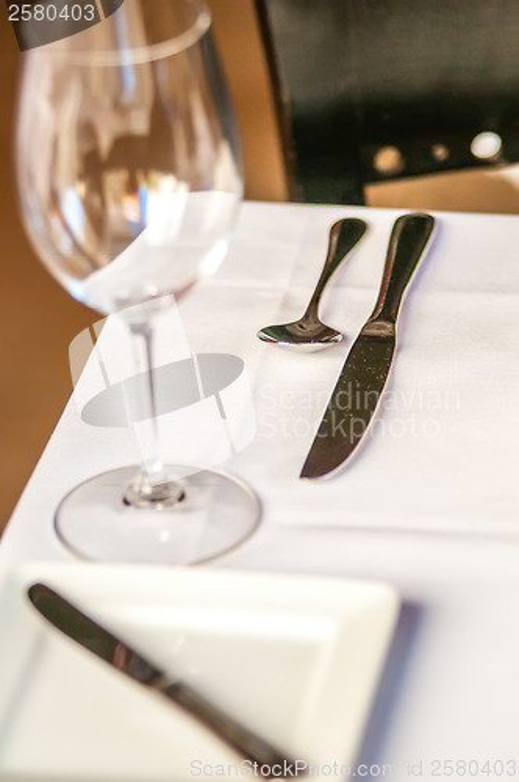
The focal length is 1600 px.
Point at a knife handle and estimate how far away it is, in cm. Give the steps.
Location: (225, 726)
Edge pixels: (157, 679), (304, 774)
Apparent size = √((304 - 157)² + (774 - 679)²) = 175 px
Physical size ≈ 5.5 cm
Distance from the camera = focal length × physical size / apparent size = 1600 × 5.5 / 175 = 50.3 cm
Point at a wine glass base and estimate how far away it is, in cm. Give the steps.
Location: (158, 526)
Edge pixels: (55, 524), (260, 513)
Apparent size = √((260 - 55)² + (524 - 513)²) = 205 px
Physical size ≈ 7.6 cm
Distance from the camera = focal length × physical size / apparent size = 1600 × 7.6 / 205 = 59.3 cm
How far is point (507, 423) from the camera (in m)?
0.641
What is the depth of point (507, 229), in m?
0.800
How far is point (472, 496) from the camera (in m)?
0.603
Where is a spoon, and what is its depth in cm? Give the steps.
Location: (310, 319)
Edge pixels: (293, 347), (357, 218)
Apparent size = √((357 - 293)² + (347 - 218)²) = 144 px
Physical size ≈ 6.4 cm
Distance from the camera = focal length × physical size / apparent size = 1600 × 6.4 / 144 = 71.1 cm
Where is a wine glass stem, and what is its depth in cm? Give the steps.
Location: (147, 404)
Edge pixels: (139, 324), (153, 485)
Apparent size = √((153 - 139)² + (485 - 324)²) = 162 px
Physical size ≈ 6.2 cm
Distance from the camera = focal length × physical size / apparent size = 1600 × 6.2 / 162 = 61.2 cm
